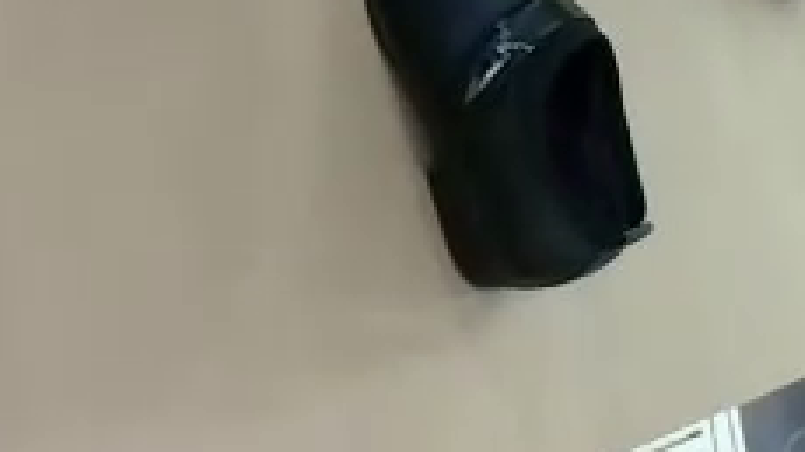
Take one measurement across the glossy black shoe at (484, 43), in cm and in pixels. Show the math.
Real span ≈ 10.1 cm
Edge pixels: (396, 74), (578, 11)
Span in pixels = √((578 - 396)² + (74 - 11)²) = 193 px
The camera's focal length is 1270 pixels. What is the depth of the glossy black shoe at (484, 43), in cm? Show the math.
Distance from the camera = focal length × real span / span in pixels = 1270 × 10.1 / 193 = 66.5 cm
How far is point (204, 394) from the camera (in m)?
0.55
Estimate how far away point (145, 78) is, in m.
0.56
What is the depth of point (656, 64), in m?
0.84
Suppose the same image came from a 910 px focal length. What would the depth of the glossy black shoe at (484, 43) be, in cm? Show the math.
Distance from the camera = focal length × real span / span in pixels = 910 × 10.1 / 193 = 47.6 cm
